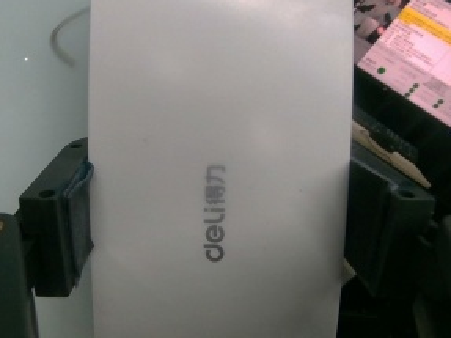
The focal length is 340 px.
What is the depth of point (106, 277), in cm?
8.9
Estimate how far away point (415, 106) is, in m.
1.297
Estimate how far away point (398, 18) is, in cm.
125.8
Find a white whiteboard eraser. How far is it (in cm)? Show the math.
Location: (219, 142)
Opposite edges: (88, 149), (349, 149)
Size in pixels = 349 - 88 = 261 px
Physical size ≈ 6.4 cm
Distance = focal length · physical size / size in pixels = 340 · 6.4 / 261 = 8.3 cm
